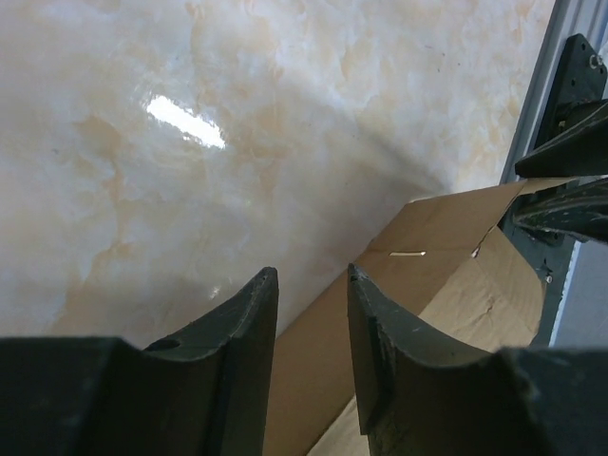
Q1. Work out how far pixel x=71, y=229 is from the camera's viewpoint. I need it in inches. Roughly is fine. Return JSON.
A1. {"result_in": 6}

Q2. Tell me how far into the scene pixel x=63, y=78 sits, measured from the camera. I need it in inches. Roughly is fine. Return JSON.
A2. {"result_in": 6}

Q3. camera to pixel x=197, y=309 distance pls
I need it in inches. Roughly is fine. Return JSON.
A3. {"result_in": 8}

Q4. What's the camera's distance to pixel x=23, y=94, in inches? Roughly is fine. Return JSON.
A4. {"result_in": 6}

Q5. Please determine how far apart pixel x=356, y=161 and pixel x=294, y=189 are. I need it in inches. Roughly is fine. Return JSON.
A5. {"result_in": 2}

Q6. What depth does the camera see pixel x=356, y=161 at, in inches? Roughly is fine. Return JSON.
A6. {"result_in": 9}

Q7. Not the pixel distance, the real one: how far is pixel x=23, y=94 from pixel x=148, y=74, in inches? Roughly is fine. Return JSON.
A7. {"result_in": 2}

